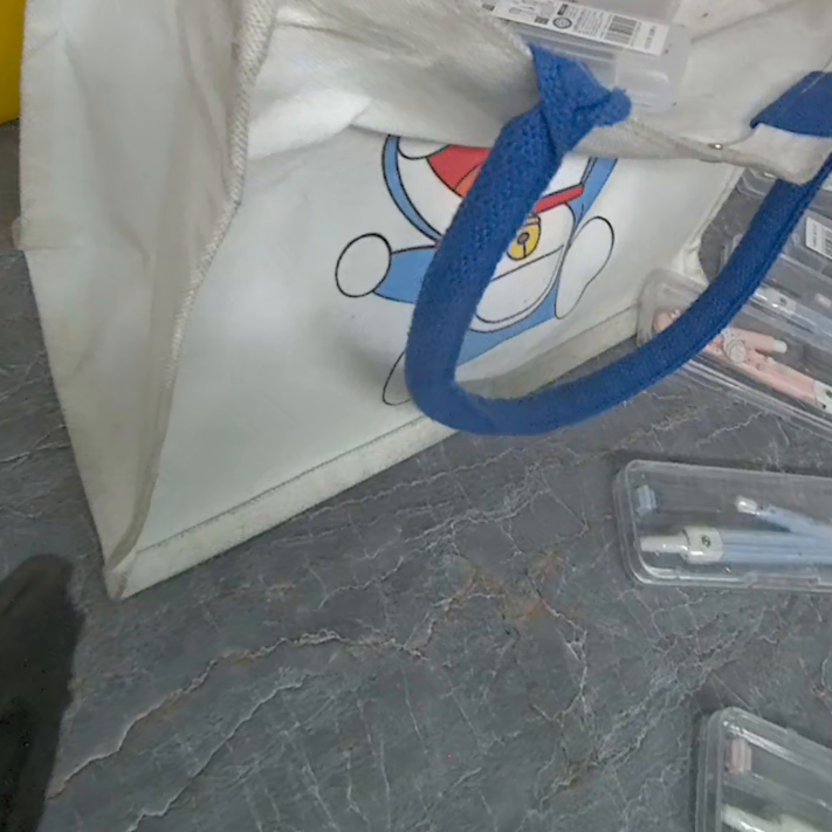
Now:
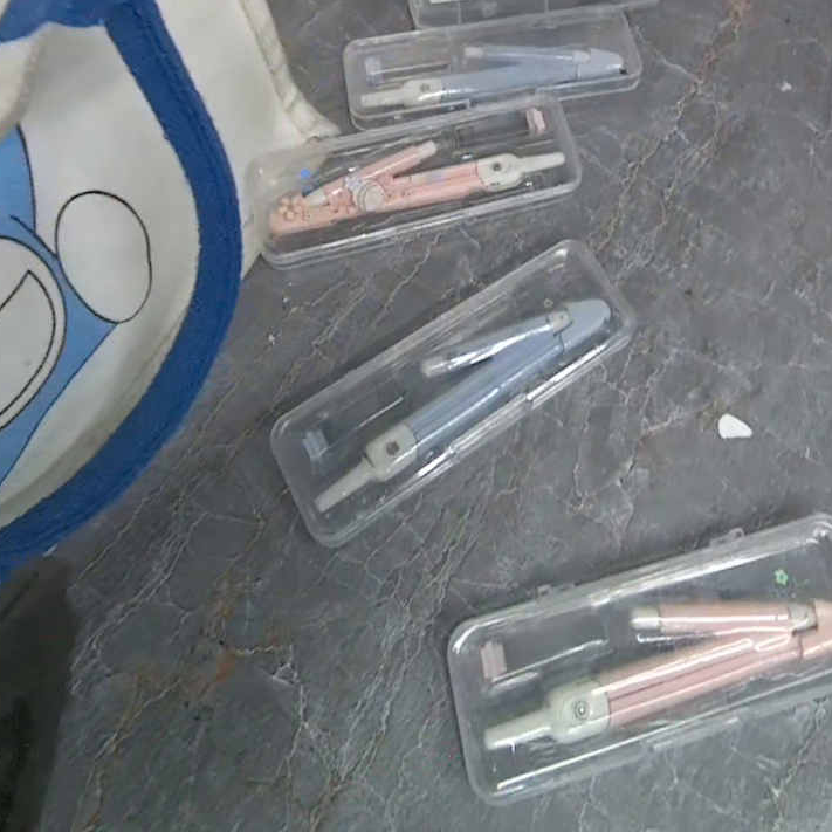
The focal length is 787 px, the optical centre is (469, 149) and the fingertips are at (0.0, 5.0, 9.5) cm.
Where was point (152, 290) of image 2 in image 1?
[574, 308]
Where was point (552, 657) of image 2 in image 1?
[789, 790]
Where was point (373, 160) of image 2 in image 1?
[743, 328]
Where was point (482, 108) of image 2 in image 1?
[826, 345]
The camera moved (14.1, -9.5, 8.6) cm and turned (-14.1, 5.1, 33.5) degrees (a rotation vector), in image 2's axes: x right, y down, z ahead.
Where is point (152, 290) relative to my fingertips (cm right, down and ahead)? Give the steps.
Same point in image 1: (574, 308)
Lens distortion: small
Without the rotation = (574, 308) rotated by (14.1, -5.1, -33.5) degrees = (520, 60)
Shift in x = 520 - 152 = 368 px
Pixels from centre = 520 - 469 = 51 px
Depth = (focal length · move right - pixels from centre · move ahead) / shift = (787 · 14.1 - 51 · 8.6) / 368 = (11096.7 - 438.6) / 368 = 10658.1 / 368 = 29.0 cm
Right of the camera ≈ -11.7 cm
Down from the camera ≈ 4.9 cm
From the fingertips = (right, down, depth) - fingertips = (-11.7, 4.9, 29.0) - (0.0, 5.0, 9.5) = (-11.7, -0.1, 19.5) cm
Is that point where the fingertips would close? no
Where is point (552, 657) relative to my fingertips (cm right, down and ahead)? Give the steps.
Same point in image 1: (789, 790)
Lens distortion: small
Without the rotation = (789, 790) rotated by (14.1, -5.1, -33.5) degrees = (883, 299)
Shift in y = 299 - 657 = -358 px
Pixels from centre = 299 - 149 = 150 px
Depth = (focal length · move down - pixels from centre · move ahead) / shift = (787 · (-9.5) - 150 · 8.6) / (-358) = (-7476.5 - 1290) / (-358) = -8766.5 / (-358) = 24.5 cm
Right of the camera ≈ 2.6 cm
Down from the camera ≈ 14.9 cm
From the fingertips = (right, down, depth) - fingertips = (2.6, 14.9, 24.5) - (0.0, 5.0, 9.5) = (2.6, 9.9, 15.0) cm
Is that point where the fingertips would close? no
